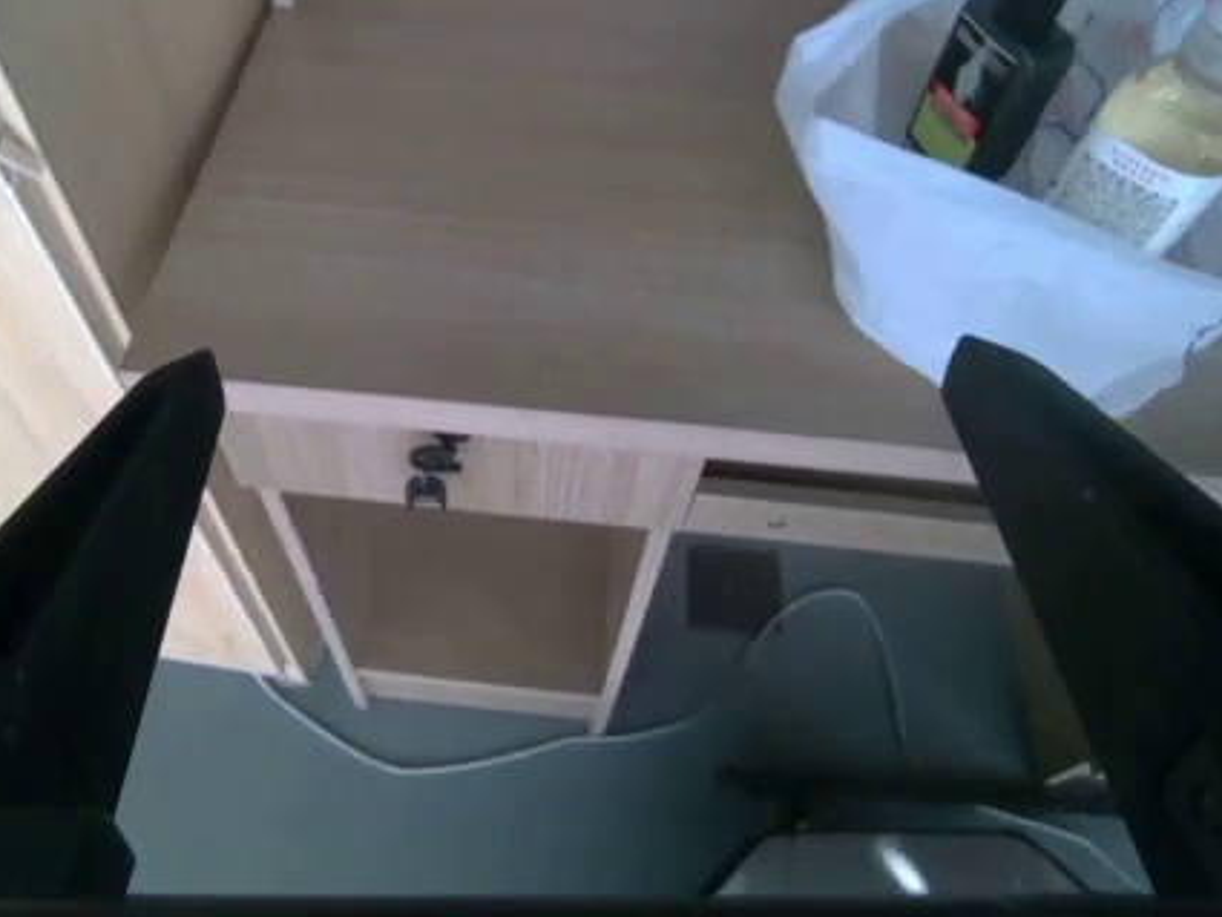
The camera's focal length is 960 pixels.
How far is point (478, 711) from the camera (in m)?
1.115
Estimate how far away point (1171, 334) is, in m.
0.444
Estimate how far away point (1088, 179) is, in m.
0.449
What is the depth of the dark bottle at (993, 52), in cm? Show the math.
True span ≈ 6.4 cm
Endpoints: (953, 33), (1060, 84)
Span in the image = √((1060 - 953)² + (84 - 33)²) = 119 px
Distance from the camera = focal length · true span / span in the image = 960 · 6.4 / 119 = 51.6 cm
